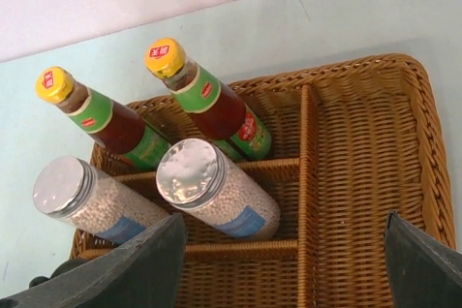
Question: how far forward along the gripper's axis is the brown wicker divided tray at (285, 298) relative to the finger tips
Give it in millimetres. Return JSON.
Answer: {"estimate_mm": 91}

